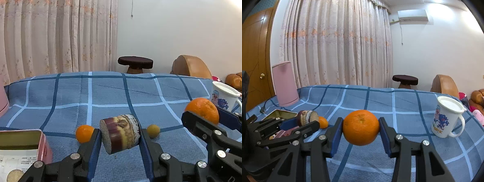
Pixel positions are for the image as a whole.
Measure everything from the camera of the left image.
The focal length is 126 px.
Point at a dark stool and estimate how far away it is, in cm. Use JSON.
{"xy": [135, 62], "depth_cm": 196.5}
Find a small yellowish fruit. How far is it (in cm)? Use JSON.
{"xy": [153, 131], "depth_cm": 22.5}
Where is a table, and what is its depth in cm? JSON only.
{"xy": [109, 91], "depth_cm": 35.5}
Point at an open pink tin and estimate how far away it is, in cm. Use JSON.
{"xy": [44, 149], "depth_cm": 14.5}
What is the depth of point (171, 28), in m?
1.978
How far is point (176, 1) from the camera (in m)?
1.674
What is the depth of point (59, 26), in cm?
106.7
